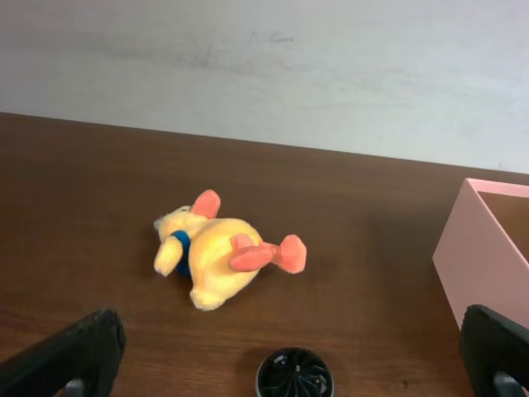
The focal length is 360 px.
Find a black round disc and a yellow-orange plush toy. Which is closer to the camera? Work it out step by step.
Black round disc: pixel (294, 375), depth ≈ 24.0 cm
Yellow-orange plush toy: pixel (216, 249), depth ≈ 29.5 cm
Depths: 24.0 < 29.5
Closer: black round disc
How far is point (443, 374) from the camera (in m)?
0.277
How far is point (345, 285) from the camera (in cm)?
34.9
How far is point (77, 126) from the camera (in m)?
0.601
